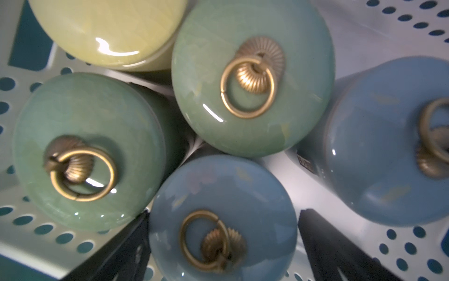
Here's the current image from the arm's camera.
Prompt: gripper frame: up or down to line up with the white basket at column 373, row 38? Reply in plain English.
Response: In the gripper frame, the vertical direction toward the white basket at column 373, row 38 is up.

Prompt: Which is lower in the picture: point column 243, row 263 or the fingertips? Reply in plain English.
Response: Point column 243, row 263 is lower in the picture.

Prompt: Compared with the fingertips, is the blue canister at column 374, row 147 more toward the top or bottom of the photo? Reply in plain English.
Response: The blue canister at column 374, row 147 is closer to the top edge than the fingertips.

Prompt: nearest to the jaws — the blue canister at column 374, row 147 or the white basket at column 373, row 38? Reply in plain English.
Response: The jaws are nearer to one of the blue canister at column 374, row 147 and the white basket, namely the blue canister.

